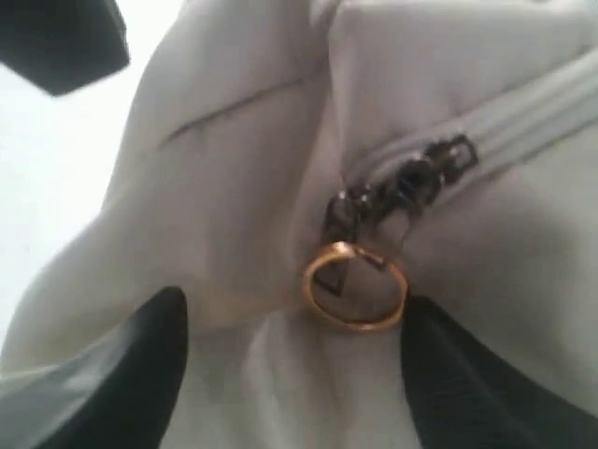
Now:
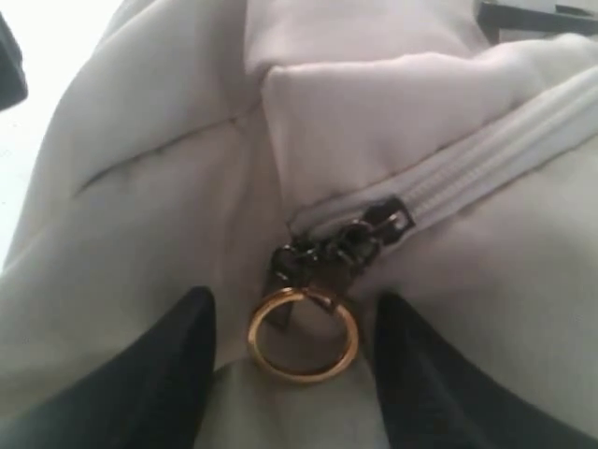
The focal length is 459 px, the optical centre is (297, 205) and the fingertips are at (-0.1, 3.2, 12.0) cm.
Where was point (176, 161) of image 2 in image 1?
[243, 123]
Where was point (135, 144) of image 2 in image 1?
[211, 103]
